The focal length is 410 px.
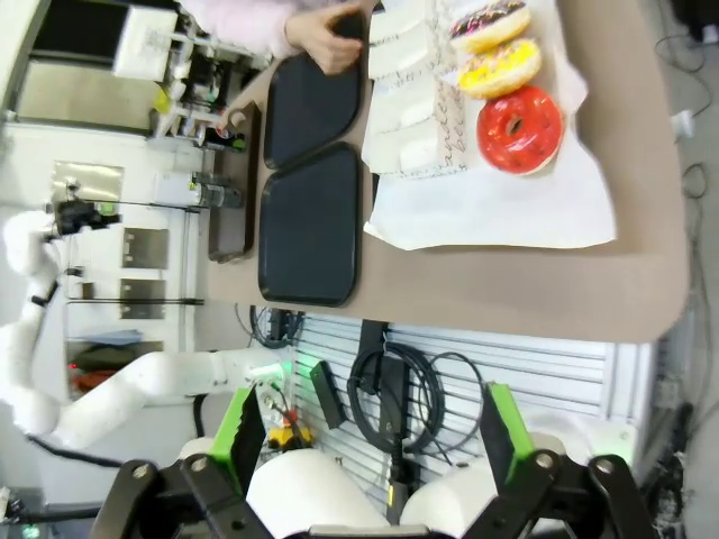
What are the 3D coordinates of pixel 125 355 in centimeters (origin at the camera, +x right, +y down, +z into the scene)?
(-241.2, 80.0, 364.3)

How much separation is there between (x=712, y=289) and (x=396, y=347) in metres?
1.013

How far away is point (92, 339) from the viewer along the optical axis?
348.5 centimetres

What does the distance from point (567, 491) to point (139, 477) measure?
119 mm

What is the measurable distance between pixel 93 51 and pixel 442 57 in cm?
382.6

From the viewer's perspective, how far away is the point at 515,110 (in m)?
0.353

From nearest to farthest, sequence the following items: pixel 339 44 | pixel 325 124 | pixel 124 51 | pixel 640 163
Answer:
pixel 640 163 < pixel 339 44 < pixel 325 124 < pixel 124 51

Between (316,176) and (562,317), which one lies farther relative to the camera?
(316,176)

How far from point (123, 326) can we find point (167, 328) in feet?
1.681

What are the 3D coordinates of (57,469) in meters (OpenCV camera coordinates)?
(-3.220, 2.050, 3.107)

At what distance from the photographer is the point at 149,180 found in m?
3.832

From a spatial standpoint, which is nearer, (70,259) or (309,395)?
(309,395)

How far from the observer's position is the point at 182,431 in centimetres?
396.4

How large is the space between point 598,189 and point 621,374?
0.271m

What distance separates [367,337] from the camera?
2.567 ft

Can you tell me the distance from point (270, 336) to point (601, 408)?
83.4 cm

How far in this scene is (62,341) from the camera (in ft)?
11.050

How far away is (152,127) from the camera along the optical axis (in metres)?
3.681

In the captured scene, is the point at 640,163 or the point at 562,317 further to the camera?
the point at 562,317

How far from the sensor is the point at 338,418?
87.5 centimetres

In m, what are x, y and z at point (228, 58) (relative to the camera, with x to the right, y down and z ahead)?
(-1.083, -1.799, 2.891)

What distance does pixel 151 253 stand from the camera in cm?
391.4

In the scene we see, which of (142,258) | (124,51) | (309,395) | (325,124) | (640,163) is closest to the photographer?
(640,163)
